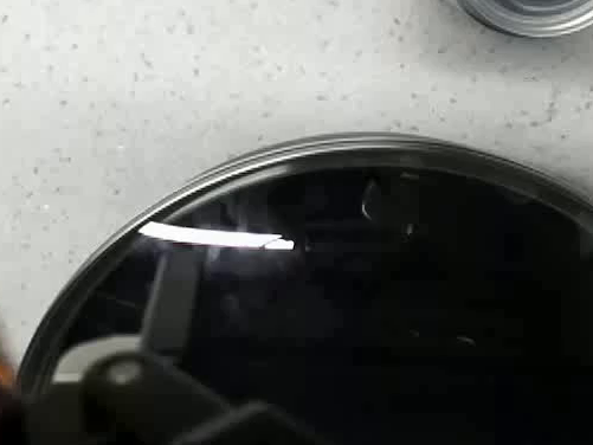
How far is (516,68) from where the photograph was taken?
0.343 m

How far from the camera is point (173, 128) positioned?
351mm

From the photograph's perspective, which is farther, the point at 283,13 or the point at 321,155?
the point at 283,13

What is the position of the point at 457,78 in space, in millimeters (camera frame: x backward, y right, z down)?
(-344, 64, -58)

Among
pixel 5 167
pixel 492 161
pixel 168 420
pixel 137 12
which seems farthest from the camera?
pixel 5 167

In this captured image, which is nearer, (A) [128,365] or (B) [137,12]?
(A) [128,365]

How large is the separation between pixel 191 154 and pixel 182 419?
10.18 inches

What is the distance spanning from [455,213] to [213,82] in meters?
0.109

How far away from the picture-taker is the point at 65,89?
34.4 centimetres

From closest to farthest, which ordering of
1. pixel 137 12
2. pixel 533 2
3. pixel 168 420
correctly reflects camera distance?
1. pixel 168 420
2. pixel 533 2
3. pixel 137 12

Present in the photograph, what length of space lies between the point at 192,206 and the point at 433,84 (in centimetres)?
11.1

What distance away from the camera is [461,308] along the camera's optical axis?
328mm

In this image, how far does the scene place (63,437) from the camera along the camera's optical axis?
0.107 m

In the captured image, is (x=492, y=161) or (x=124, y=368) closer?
(x=124, y=368)

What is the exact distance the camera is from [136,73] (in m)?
0.343

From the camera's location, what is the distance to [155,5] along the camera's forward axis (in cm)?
33.3

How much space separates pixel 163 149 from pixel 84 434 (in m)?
0.254

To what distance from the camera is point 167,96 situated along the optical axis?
0.346 metres

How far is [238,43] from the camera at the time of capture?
33.9cm

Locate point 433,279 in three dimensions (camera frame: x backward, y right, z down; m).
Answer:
(-0.326, 0.051, 0.021)

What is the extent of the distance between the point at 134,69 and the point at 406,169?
4.59 inches

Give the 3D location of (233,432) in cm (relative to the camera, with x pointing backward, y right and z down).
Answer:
(-9.6, -0.7, 2.3)

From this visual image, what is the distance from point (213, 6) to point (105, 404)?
0.250m
